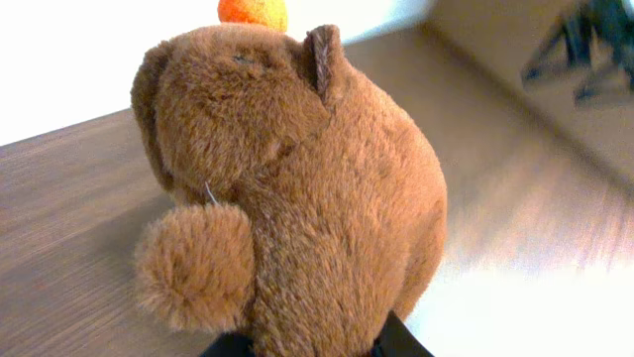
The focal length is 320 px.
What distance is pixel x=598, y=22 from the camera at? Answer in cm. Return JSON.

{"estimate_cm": 33.5}

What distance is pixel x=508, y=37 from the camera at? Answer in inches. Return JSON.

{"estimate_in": 29.5}

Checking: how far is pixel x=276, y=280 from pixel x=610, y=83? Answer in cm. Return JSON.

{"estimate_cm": 53.6}

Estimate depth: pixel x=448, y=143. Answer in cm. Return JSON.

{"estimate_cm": 59.9}

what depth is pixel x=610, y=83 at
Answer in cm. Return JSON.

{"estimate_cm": 41.0}

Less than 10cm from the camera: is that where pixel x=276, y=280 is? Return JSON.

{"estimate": true}

